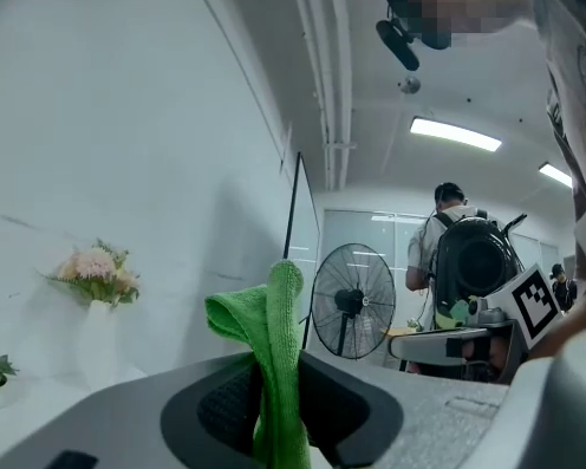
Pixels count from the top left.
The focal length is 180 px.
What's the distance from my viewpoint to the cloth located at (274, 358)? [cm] Around 8.2 cm
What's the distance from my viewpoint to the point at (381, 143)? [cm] Around 288.2 cm
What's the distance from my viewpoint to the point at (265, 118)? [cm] Around 123.6 cm
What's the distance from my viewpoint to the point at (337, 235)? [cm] Around 285.9 cm
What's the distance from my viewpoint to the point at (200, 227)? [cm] Around 65.2 cm
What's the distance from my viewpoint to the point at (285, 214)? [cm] Around 184.8 cm
